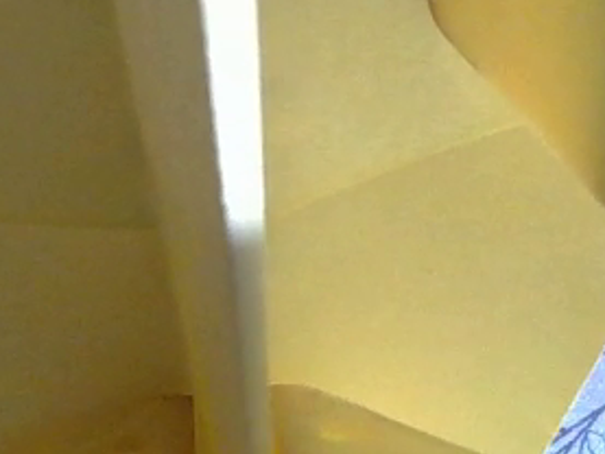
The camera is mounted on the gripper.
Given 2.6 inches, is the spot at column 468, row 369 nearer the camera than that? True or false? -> False
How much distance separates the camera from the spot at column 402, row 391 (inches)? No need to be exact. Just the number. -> 4
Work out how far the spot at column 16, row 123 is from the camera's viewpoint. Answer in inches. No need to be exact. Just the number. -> 3
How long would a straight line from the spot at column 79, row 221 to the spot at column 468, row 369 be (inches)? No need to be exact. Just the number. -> 2
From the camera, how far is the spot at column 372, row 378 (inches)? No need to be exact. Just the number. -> 4
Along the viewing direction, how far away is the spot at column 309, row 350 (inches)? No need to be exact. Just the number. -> 4
